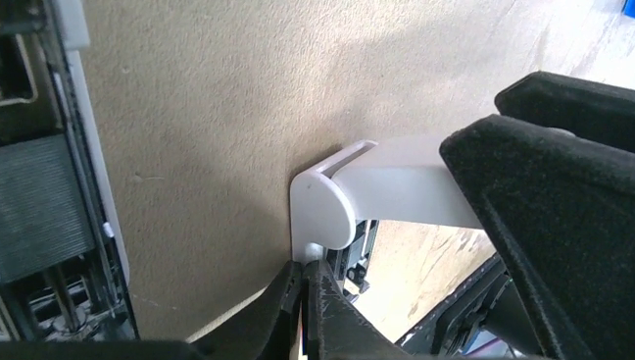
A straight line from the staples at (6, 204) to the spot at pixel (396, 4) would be 11.7 centimeters long.
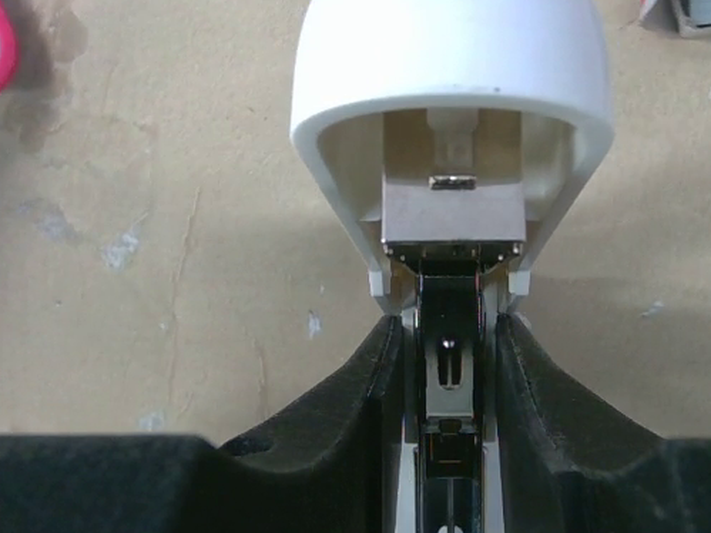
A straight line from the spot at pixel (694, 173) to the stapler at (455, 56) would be 10.8 centimeters long.
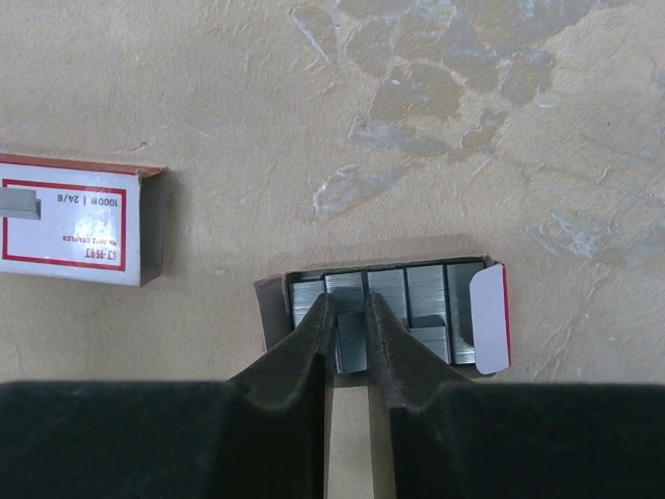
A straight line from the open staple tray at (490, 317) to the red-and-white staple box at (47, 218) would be 15.0 centimeters long.
